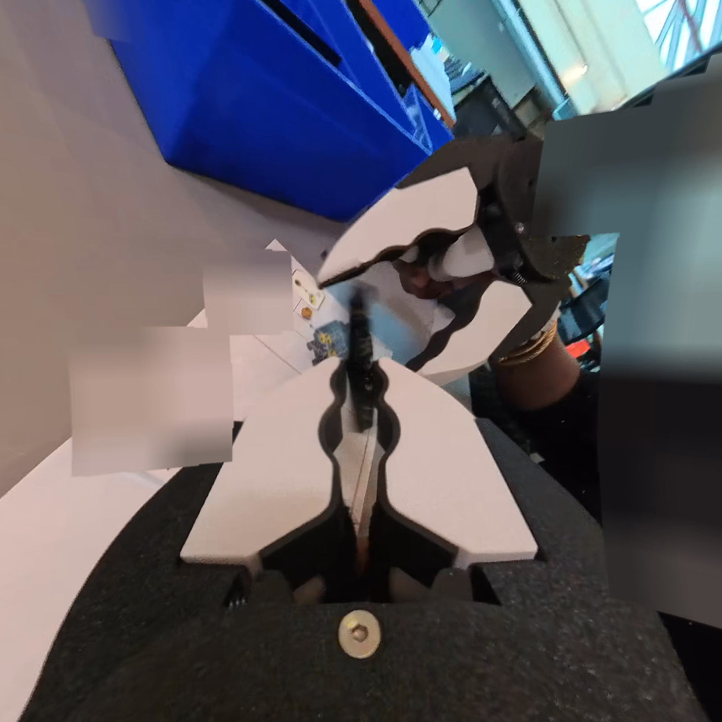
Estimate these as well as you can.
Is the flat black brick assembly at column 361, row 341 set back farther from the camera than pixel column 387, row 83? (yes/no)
no
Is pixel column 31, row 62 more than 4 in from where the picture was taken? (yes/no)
yes
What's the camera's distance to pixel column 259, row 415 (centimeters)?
9.6 cm
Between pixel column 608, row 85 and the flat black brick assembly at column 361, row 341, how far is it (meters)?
7.155 m
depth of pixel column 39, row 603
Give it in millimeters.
93 mm
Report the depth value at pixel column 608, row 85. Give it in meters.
5.230 m
